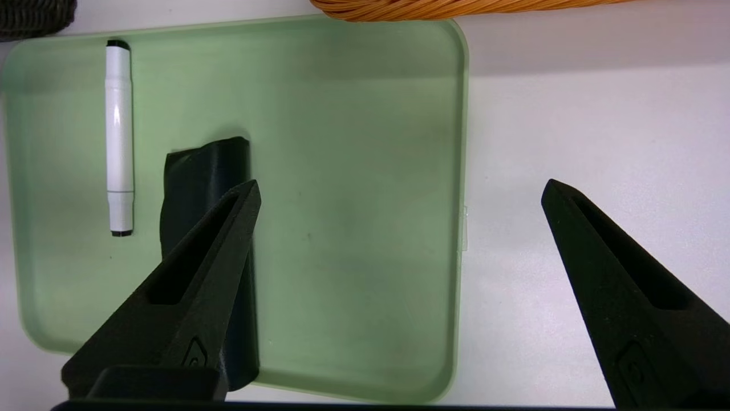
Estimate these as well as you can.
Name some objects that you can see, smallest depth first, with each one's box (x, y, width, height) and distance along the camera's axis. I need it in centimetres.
black rolled pouch: [160, 136, 99, 255]; 24.8 cm
green plastic tray: [2, 17, 465, 385]; 26.0 cm
white marker: [106, 40, 28, 197]; 28.6 cm

